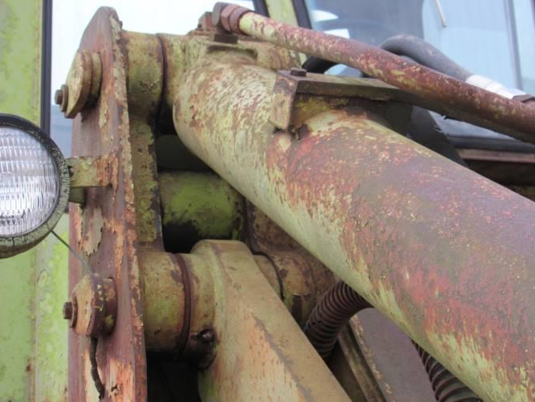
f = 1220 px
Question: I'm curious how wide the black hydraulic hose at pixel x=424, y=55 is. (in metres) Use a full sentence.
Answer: The black hydraulic hose at pixel x=424, y=55 is roughly 0.02 m across.

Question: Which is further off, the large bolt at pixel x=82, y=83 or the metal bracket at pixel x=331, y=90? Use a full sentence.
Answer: Of the pair the large bolt at pixel x=82, y=83 and the metal bracket at pixel x=331, y=90, the one farther out is the large bolt.

